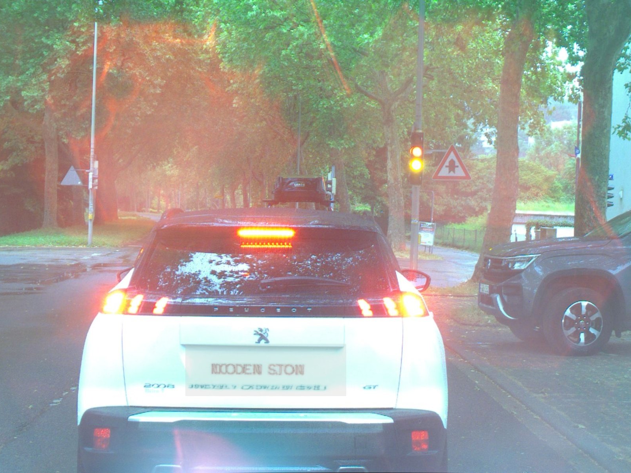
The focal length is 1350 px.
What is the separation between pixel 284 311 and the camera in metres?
5.97

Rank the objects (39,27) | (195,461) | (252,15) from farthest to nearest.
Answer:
1. (39,27)
2. (252,15)
3. (195,461)

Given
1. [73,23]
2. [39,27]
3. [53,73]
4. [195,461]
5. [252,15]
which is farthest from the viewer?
[39,27]

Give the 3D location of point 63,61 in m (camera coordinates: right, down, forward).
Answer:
(-11.08, -7.64, 59.60)

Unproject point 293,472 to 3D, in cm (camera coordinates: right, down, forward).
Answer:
(-10, 102, 590)

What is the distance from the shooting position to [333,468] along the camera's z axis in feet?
19.6

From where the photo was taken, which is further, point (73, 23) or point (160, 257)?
point (73, 23)

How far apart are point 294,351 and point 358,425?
17.1 inches

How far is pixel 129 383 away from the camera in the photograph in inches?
237

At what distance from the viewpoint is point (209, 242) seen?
6048mm

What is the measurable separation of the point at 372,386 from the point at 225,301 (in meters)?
0.75

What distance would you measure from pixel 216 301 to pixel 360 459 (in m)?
0.94

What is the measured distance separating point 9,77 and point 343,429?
167ft

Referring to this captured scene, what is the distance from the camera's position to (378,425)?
5960 mm

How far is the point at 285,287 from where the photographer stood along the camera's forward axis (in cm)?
599

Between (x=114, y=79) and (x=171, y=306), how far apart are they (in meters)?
50.9

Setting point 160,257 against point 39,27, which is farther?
point 39,27

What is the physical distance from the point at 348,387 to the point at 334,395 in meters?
0.07

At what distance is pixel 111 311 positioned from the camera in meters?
6.06

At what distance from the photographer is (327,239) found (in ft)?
19.8

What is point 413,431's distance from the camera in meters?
6.05

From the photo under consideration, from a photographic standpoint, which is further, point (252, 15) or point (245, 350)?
point (252, 15)

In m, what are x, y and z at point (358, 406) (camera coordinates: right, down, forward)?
(0.19, 0.75, 5.96)
